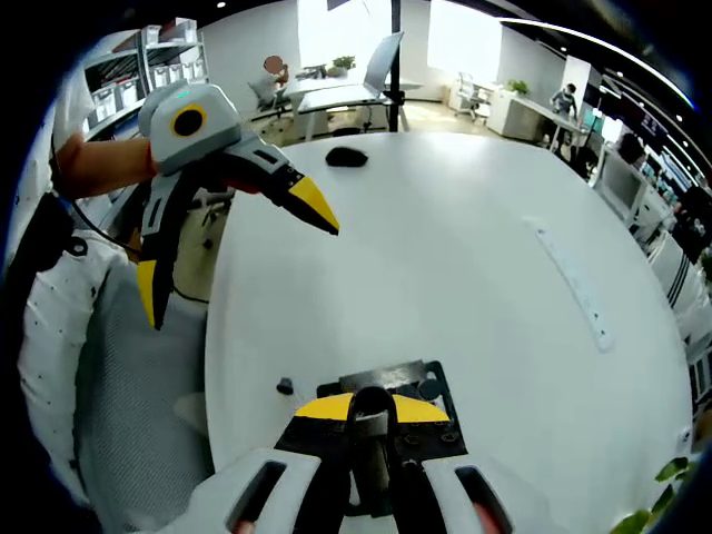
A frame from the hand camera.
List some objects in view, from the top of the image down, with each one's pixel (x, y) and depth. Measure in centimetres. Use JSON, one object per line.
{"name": "white desk", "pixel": [296, 89], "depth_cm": 143.7}
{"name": "gray mesh chair", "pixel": [278, 104], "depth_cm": 230.0}
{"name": "white desk", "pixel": [512, 116], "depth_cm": 237.9}
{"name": "black computer mouse", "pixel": [339, 156], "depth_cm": 47.4}
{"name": "white desk", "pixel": [433, 256], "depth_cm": 33.5}
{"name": "small black plastic part", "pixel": [285, 386], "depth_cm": 22.3}
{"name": "small black plastic part", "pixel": [429, 389], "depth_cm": 17.4}

